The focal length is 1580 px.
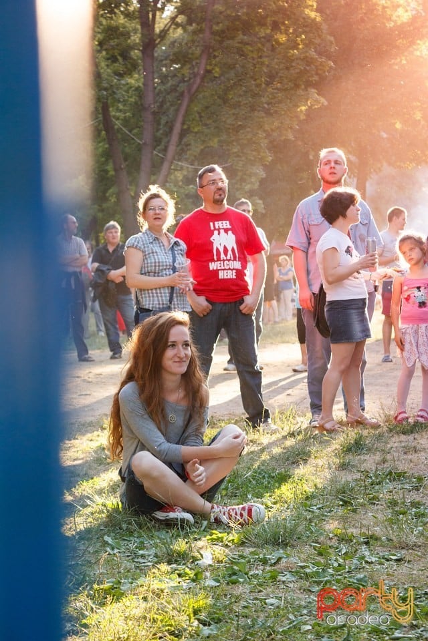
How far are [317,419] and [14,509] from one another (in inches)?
385

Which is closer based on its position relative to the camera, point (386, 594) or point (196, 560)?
point (386, 594)

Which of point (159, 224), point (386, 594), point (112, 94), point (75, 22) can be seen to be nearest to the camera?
point (75, 22)

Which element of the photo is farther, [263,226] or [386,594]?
[263,226]

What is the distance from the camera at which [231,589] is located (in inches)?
229

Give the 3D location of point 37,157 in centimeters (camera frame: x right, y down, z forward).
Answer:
(-27, -25, 238)

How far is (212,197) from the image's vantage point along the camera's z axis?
1173 cm

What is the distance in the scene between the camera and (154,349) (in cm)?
799

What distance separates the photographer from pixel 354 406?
1201 cm

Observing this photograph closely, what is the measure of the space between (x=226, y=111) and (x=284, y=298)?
7.20 meters

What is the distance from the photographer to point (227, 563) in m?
6.42

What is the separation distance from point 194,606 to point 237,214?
7.07 metres

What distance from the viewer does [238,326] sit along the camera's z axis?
39.8 feet

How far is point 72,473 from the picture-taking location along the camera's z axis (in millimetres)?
10665

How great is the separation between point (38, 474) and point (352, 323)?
9067 millimetres

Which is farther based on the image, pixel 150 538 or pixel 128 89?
pixel 128 89

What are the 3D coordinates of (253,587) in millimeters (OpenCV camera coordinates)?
(143, 982, 5802)

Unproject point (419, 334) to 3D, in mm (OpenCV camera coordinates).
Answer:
(1631, 109, 12555)

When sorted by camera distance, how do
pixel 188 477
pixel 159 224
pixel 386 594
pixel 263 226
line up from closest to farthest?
pixel 386 594 → pixel 188 477 → pixel 159 224 → pixel 263 226

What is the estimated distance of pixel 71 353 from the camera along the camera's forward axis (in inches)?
110

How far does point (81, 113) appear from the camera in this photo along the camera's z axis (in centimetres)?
293

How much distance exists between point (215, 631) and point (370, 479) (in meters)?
4.08

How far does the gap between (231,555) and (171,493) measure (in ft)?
3.45
